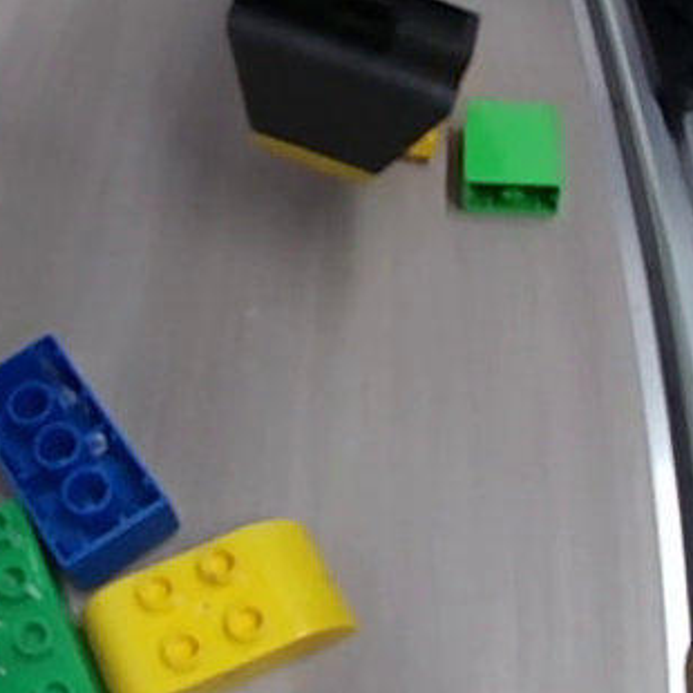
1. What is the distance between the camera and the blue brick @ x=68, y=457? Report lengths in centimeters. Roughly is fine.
roughly 23 centimeters
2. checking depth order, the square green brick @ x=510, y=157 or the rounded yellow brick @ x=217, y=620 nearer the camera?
the rounded yellow brick
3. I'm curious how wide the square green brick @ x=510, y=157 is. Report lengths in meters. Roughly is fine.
roughly 0.03 meters
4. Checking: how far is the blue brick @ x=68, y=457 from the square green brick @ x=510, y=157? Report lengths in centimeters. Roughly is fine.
roughly 16 centimeters
